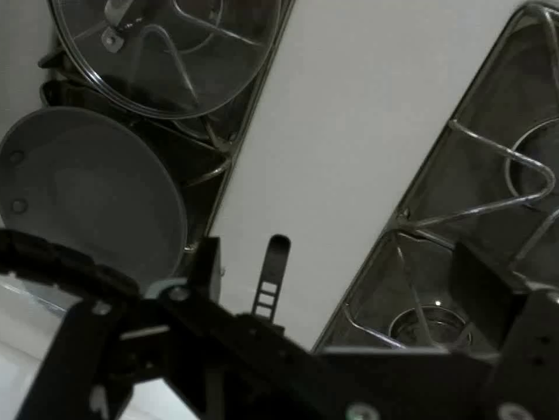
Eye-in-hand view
* **the spot at (58, 199) observed depth:** 42 cm
* **the spot at (98, 402) depth:** 8 cm
* **measured depth of the spot at (296, 329):** 53 cm
